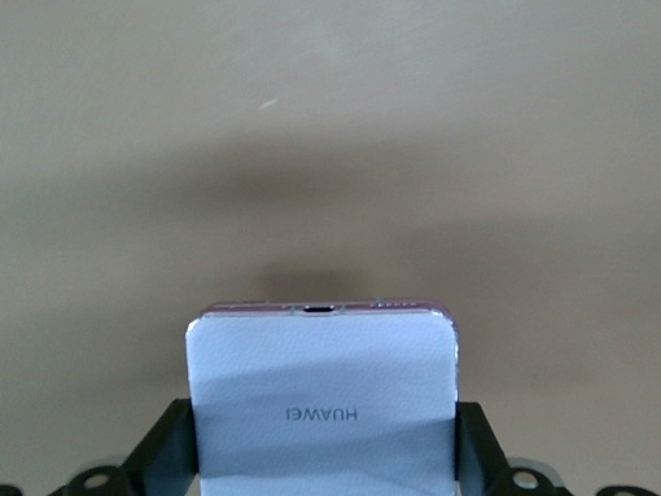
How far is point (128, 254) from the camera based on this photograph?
226 mm

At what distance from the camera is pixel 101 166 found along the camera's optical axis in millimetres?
213

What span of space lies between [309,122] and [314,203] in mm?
35

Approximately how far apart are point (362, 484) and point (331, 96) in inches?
5.65

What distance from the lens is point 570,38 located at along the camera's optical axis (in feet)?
0.650

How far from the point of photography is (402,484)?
0.142 m

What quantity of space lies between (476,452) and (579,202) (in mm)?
144

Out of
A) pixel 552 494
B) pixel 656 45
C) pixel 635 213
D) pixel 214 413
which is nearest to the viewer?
pixel 552 494

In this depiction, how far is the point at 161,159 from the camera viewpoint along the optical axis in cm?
21.2

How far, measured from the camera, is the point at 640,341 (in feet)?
0.800

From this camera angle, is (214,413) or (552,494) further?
(214,413)

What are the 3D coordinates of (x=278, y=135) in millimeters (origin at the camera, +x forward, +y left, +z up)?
(210, 22, 47)

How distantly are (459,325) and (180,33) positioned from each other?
0.176 m

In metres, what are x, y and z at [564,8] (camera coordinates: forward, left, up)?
(0.194, -0.095, 0.097)

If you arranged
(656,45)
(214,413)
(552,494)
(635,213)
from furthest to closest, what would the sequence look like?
(635,213) → (656,45) → (214,413) → (552,494)

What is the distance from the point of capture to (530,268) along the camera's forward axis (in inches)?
9.07

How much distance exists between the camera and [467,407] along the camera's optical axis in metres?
0.143

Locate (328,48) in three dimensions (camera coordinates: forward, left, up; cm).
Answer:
(19.9, 0.1, 8.0)

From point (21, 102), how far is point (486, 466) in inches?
8.38

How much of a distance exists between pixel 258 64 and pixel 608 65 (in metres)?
0.146

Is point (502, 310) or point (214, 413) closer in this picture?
point (214, 413)

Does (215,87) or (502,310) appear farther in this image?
(502,310)

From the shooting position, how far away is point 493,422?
0.842 feet
